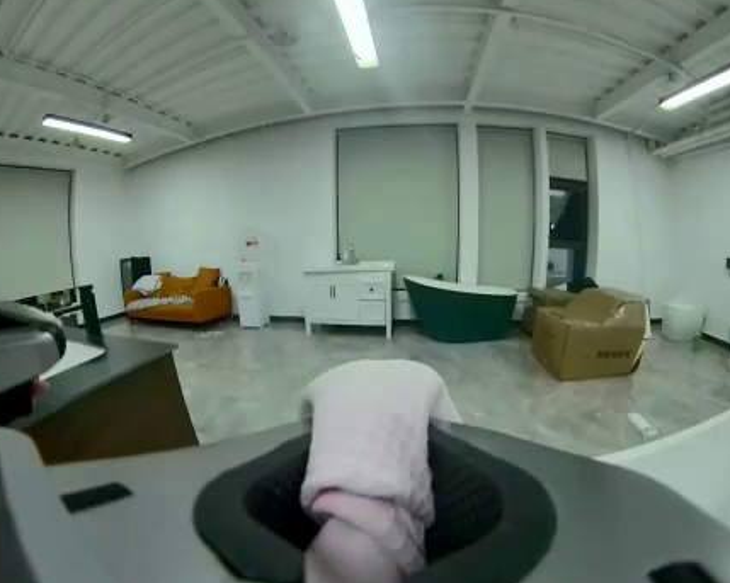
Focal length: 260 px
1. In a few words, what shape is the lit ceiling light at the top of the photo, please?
Long and rectangular
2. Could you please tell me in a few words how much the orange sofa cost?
I can't tell from the photo.
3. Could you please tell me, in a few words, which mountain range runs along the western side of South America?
The Andes
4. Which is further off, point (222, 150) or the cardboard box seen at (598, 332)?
Point (222, 150)
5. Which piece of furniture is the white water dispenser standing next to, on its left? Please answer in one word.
Sofa
